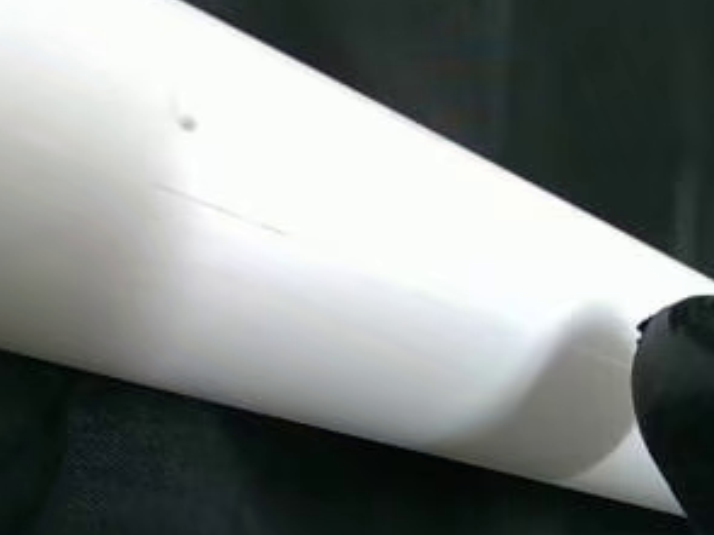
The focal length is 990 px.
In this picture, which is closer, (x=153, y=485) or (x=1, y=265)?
(x=1, y=265)

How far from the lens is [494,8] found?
167 mm

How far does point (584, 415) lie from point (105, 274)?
5.8 cm

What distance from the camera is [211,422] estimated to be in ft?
0.369

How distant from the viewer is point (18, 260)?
0.073 meters

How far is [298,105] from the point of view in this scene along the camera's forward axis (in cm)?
8.9

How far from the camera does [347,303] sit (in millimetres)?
90

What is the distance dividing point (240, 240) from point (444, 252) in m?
0.023

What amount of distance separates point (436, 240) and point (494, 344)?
0.043 feet

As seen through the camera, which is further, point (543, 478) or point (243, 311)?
point (543, 478)

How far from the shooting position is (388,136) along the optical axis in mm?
97

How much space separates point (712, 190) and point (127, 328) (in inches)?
5.63

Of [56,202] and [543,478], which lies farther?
[543,478]

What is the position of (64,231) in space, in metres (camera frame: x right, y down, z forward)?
(-0.022, -0.003, 0.073)

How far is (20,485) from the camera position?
7.5 centimetres

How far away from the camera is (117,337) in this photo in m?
0.081

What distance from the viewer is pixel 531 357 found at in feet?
0.339

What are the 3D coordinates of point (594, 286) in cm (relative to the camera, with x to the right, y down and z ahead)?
(2.6, 0.2, 11.0)

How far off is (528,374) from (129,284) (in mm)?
45

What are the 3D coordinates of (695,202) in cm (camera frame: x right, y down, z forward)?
(6.2, -1.2, 18.8)
